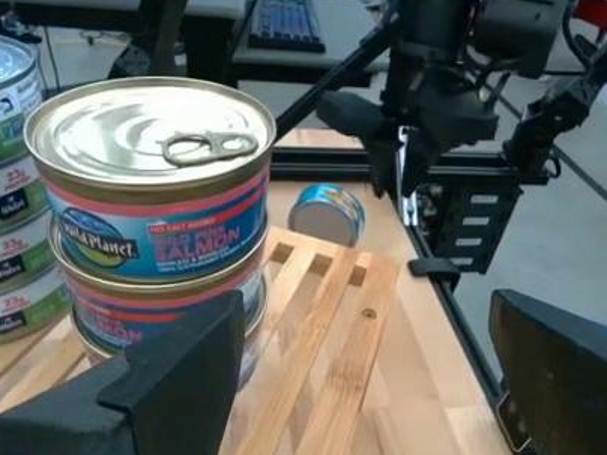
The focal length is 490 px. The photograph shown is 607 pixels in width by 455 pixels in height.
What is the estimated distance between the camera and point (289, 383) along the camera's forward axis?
0.24 metres

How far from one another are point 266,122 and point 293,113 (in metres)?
0.49

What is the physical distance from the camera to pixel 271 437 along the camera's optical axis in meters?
0.22

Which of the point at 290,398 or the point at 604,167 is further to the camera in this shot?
the point at 604,167

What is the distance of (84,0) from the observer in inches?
34.71

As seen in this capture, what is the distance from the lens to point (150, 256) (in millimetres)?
164

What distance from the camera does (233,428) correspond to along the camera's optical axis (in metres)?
0.22

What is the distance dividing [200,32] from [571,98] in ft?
2.17

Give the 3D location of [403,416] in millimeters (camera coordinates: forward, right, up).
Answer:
(422, 88, -167)

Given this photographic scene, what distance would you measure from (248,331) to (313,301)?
8.8 centimetres

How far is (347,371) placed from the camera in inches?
9.92

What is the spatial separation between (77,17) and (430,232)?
73.9 cm

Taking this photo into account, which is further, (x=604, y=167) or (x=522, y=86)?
(x=522, y=86)

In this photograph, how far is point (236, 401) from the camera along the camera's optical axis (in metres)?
0.23

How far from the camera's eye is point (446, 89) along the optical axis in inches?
17.02

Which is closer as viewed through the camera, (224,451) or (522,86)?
(224,451)

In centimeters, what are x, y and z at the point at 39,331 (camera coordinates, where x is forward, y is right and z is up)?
(25.3, -13.5, -5.3)

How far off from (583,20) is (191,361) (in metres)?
4.64

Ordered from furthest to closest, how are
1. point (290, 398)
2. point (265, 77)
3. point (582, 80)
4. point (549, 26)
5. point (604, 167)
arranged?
point (604, 167), point (265, 77), point (582, 80), point (549, 26), point (290, 398)

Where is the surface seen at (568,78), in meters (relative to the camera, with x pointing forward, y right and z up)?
(0.694, 0.387, 0.217)

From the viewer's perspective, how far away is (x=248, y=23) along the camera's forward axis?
3.424ft

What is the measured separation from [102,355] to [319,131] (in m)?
0.68

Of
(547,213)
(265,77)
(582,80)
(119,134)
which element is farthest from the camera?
(547,213)
